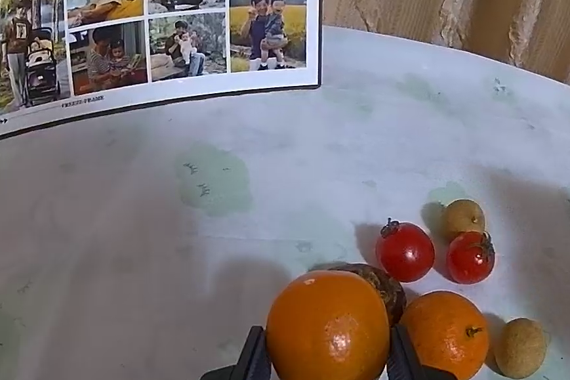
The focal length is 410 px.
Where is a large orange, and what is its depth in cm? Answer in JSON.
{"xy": [326, 323], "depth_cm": 10.4}
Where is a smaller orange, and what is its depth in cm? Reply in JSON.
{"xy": [443, 323], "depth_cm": 14.7}
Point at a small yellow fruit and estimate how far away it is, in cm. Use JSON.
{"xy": [520, 350], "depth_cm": 15.9}
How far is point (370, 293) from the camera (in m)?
0.113
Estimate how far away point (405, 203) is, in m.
0.246
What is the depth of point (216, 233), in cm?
20.6
